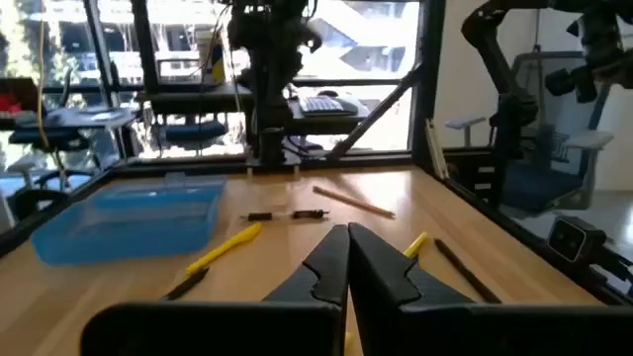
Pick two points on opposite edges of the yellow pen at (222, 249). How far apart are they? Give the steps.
Physical span ≈ 12.3 cm
Endpoints: (187, 270), (260, 227)
Span in pixels = √((260 - 187)² + (270 - 227)²) = 85 px
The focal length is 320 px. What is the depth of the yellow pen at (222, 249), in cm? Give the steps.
Depth = focal length × physical span / span in pixels = 320 × 12.3 / 85 = 46.3 cm
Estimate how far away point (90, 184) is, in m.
0.633
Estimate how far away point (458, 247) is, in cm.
44.6
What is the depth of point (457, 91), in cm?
281.0
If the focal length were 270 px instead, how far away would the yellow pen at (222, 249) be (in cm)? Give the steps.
Depth = focal length × physical span / span in pixels = 270 × 12.3 / 85 = 39.1 cm
